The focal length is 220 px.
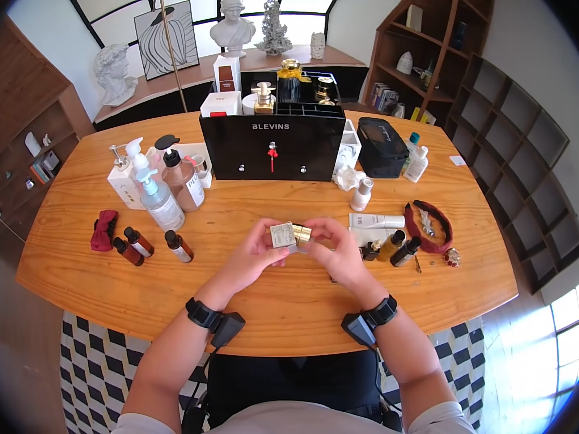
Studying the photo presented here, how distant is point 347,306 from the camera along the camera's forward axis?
0.397 metres

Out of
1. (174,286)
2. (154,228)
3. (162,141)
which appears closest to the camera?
(162,141)

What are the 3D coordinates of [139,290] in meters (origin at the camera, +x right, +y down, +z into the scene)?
(-0.324, 0.161, 0.385)

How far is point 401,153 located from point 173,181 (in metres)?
0.568

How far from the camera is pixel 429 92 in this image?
1.469 meters

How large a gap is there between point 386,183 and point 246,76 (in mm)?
501

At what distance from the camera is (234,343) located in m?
0.352

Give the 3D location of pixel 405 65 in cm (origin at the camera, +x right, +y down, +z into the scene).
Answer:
(123.3, -157.6, 170.1)

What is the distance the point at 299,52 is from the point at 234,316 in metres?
2.482

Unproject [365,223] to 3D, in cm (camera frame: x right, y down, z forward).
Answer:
(17.5, 1.5, 49.4)

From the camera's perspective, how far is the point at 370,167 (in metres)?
0.590

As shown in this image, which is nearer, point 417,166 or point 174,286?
point 174,286

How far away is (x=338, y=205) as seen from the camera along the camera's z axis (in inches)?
21.01

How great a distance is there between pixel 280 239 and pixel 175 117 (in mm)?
678

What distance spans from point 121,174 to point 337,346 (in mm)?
593

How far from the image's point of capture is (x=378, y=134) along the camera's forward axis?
54.6 centimetres

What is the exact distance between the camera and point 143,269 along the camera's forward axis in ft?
1.357

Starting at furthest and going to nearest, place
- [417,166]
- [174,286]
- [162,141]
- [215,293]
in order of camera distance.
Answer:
[417,166]
[174,286]
[162,141]
[215,293]

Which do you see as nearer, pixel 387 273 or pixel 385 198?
pixel 387 273

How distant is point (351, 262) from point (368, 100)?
2560 mm

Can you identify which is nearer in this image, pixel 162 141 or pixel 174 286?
pixel 162 141

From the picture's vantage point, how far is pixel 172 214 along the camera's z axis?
1.413ft

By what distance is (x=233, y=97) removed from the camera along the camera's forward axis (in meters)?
0.406
